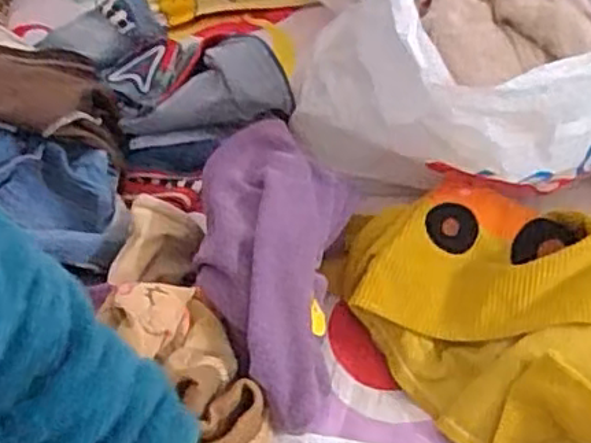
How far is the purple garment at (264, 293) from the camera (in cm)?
59.8
